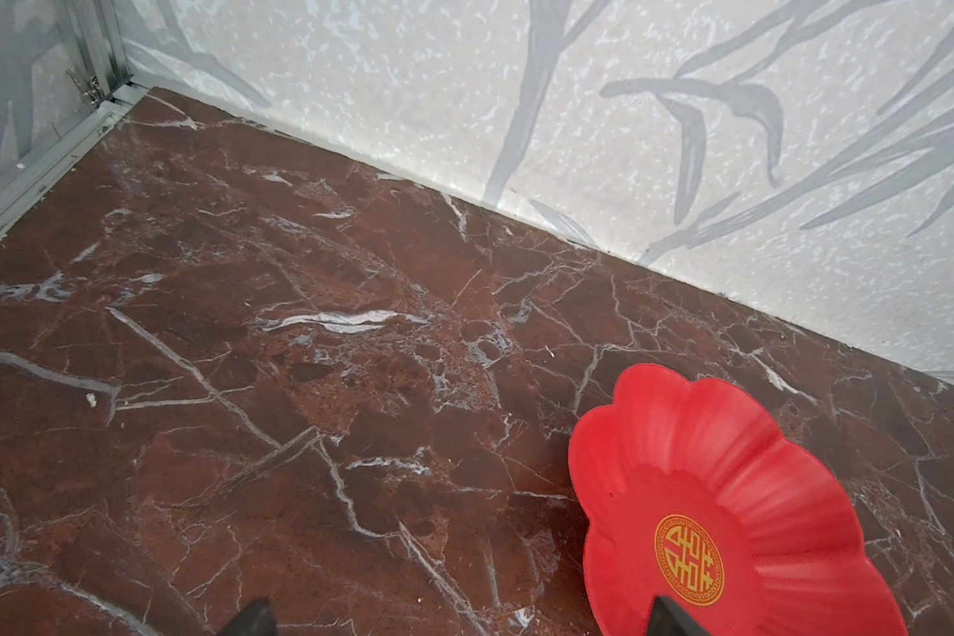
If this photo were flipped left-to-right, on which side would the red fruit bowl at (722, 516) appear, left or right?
Left.
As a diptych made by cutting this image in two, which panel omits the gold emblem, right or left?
Left.
